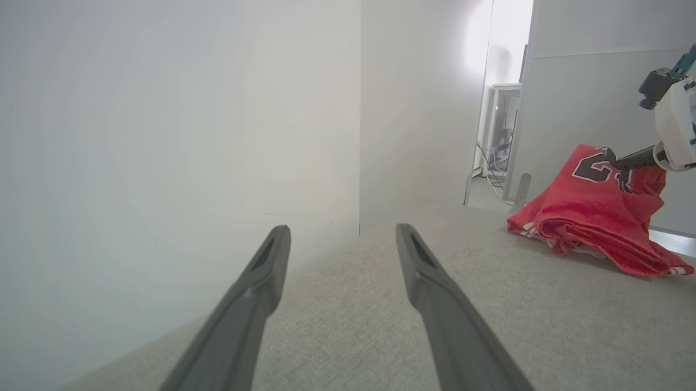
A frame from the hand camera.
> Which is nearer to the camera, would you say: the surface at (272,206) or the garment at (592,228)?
garment at (592,228)
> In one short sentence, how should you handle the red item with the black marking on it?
Pinch a loose fold or edge gently and lift it slowly so that it doesn't snag or get pulled against the other robot arm.
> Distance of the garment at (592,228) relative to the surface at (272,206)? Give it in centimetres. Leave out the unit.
44.8
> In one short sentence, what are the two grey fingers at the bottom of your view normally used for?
They are used to grasp and hold objects.
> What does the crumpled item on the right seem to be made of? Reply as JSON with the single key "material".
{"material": "fabric"}
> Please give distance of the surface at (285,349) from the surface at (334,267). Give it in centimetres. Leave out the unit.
12.6
